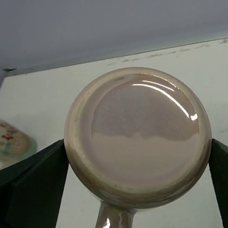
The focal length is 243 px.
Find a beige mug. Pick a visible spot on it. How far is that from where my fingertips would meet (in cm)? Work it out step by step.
Where the fingertips would meet: pixel (138, 140), depth ≈ 14.9 cm
Beige mug: pixel (138, 135), depth ≈ 13.0 cm
Ahead = object depth - fingertip depth = 13.0 - 14.9 = -1.9 cm
Right of the fingertips ≈ 0.1 cm
Down from the fingertips ≈ -0.5 cm
Straight-line distance = √(ahead² + right² + down²) = √((-1.9)² + 0.1² + (-0.5)²) = 2.0 cm
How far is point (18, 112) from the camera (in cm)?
65.8
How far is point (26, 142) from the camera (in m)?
0.543
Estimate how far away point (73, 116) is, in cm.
12.8
